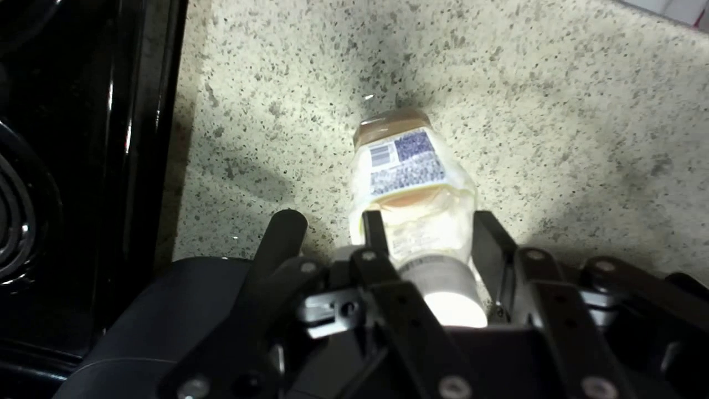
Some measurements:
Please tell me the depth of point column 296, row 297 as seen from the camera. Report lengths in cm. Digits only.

11

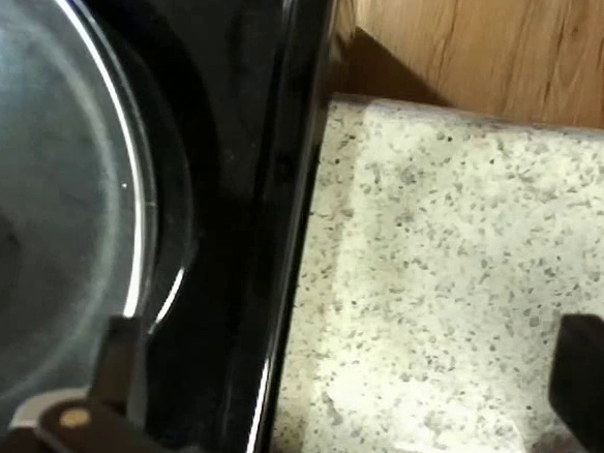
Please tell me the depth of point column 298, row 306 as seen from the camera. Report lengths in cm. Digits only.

43

